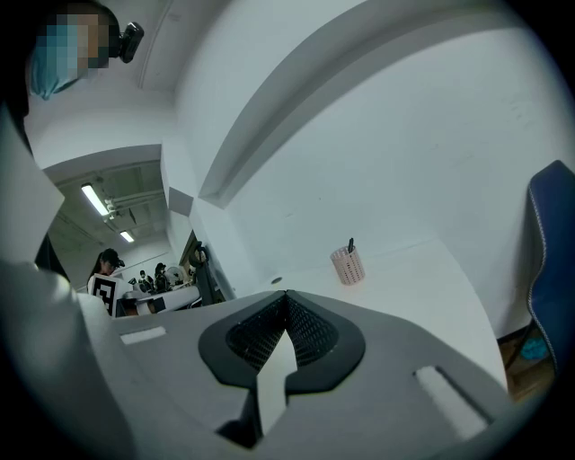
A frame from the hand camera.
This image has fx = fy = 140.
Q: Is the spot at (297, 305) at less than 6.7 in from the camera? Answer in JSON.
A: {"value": true}
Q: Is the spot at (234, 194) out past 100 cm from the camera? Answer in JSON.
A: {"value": false}
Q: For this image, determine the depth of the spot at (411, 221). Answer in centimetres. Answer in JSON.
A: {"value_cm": 34.4}
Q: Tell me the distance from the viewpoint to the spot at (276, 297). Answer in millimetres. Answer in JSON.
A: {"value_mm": 93}
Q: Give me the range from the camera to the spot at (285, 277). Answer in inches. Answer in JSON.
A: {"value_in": 27.3}
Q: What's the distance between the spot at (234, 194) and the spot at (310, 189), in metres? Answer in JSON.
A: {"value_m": 0.565}
